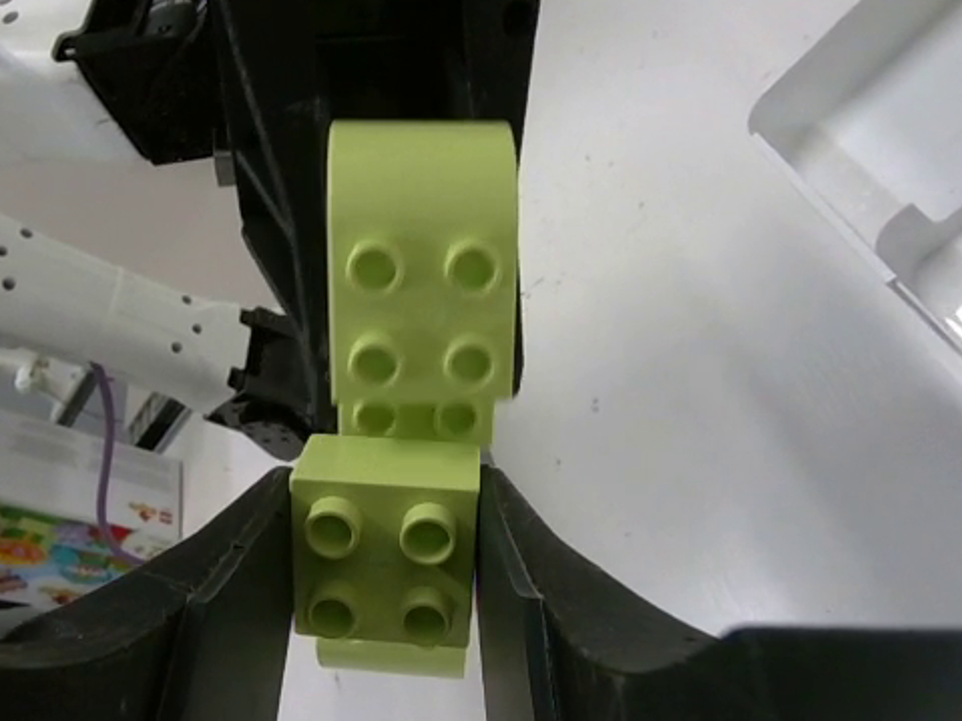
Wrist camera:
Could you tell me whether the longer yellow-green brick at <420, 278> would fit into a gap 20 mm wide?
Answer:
no
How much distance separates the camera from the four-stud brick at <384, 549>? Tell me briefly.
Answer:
Depth: 132 mm.
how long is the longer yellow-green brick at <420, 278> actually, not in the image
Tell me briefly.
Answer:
Approximately 56 mm.
